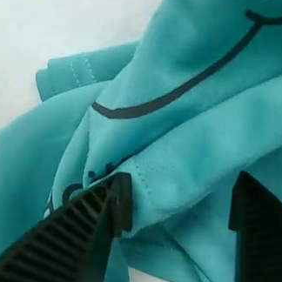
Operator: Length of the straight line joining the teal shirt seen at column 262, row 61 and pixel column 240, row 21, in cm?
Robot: It comes to 1.4 cm.
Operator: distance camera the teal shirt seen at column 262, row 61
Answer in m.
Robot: Somewhere near 0.115 m.
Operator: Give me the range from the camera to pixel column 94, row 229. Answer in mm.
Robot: The camera is 104 mm from pixel column 94, row 229.
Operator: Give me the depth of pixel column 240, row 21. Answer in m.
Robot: I'd say 0.109 m.
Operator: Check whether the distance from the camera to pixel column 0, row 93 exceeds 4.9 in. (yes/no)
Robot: yes
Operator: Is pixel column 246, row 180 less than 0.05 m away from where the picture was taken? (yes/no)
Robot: no
